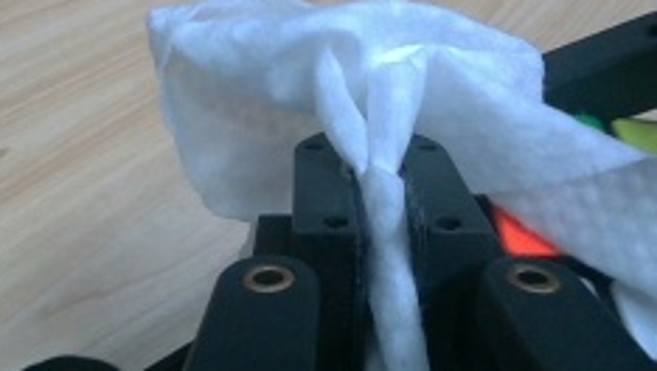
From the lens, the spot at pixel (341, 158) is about 92 mm away.
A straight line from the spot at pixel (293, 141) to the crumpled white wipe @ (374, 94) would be 18 mm long.
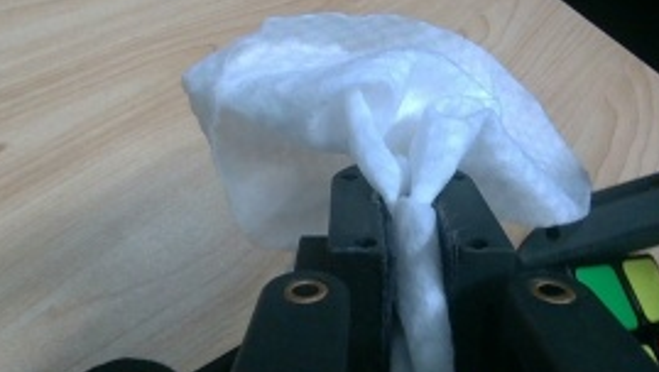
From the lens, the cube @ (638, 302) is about 115 mm away.
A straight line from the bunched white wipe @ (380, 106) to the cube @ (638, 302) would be 74 mm long.
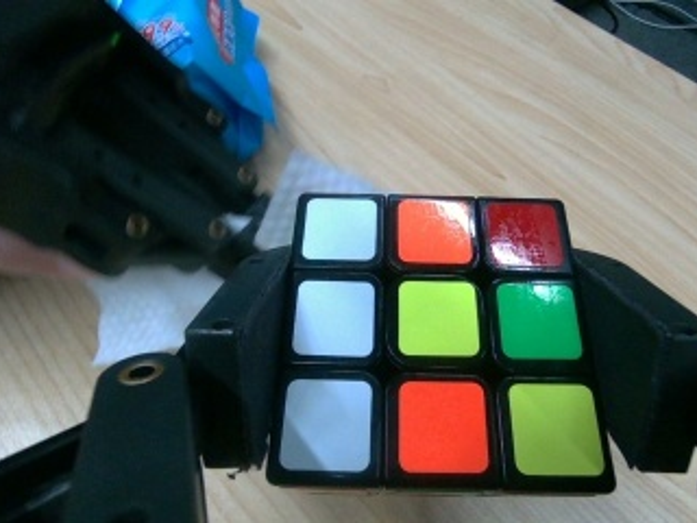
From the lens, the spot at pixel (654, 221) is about 245 mm away.
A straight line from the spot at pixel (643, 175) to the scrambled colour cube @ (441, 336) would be 254 mm long.
